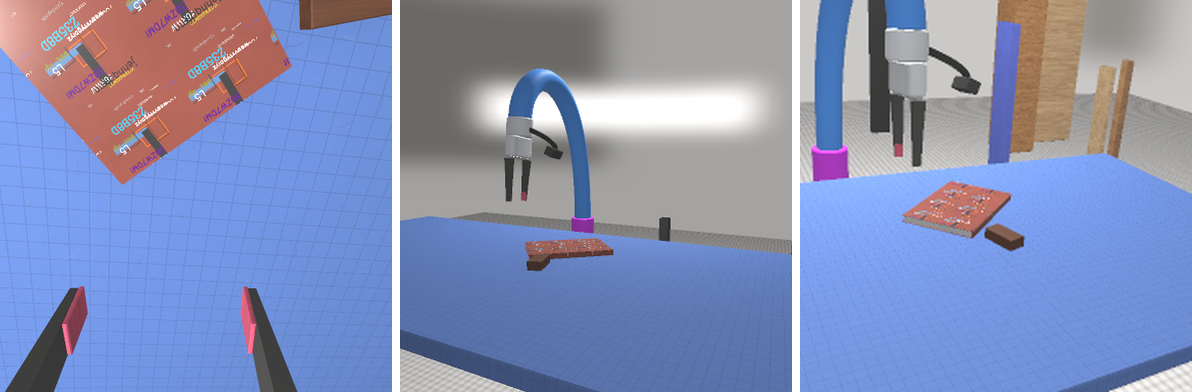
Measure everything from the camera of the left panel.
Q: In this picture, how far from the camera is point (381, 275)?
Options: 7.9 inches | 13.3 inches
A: 13.3 inches
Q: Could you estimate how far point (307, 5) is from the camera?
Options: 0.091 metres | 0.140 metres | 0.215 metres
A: 0.215 metres
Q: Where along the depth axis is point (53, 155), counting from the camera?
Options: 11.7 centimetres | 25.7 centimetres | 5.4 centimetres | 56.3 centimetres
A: 25.7 centimetres
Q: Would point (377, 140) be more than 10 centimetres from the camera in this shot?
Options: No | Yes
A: Yes
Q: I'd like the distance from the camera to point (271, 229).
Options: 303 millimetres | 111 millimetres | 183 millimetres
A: 303 millimetres
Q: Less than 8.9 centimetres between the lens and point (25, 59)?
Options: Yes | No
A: No
